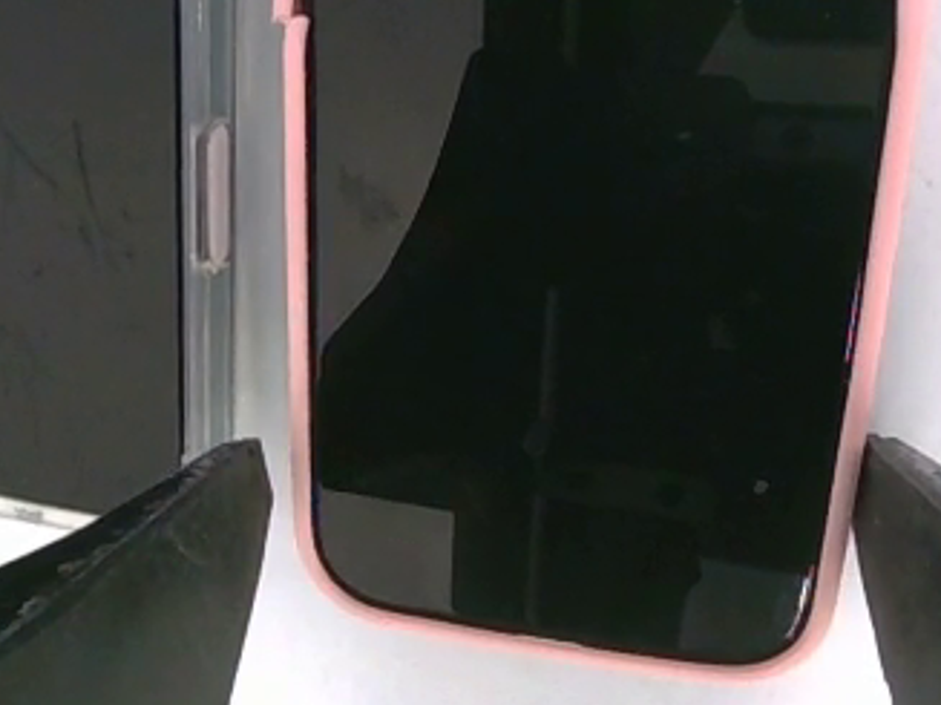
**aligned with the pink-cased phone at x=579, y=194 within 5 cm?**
yes

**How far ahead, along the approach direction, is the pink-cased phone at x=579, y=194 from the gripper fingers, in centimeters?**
1.4 cm

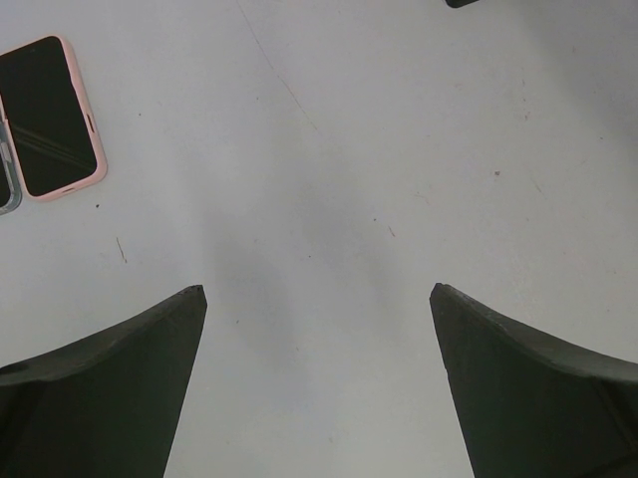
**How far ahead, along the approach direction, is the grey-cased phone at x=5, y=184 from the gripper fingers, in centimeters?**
18.3 cm

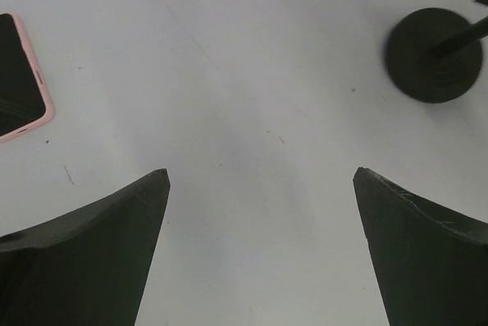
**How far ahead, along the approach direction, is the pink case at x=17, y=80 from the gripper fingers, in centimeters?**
20.0 cm

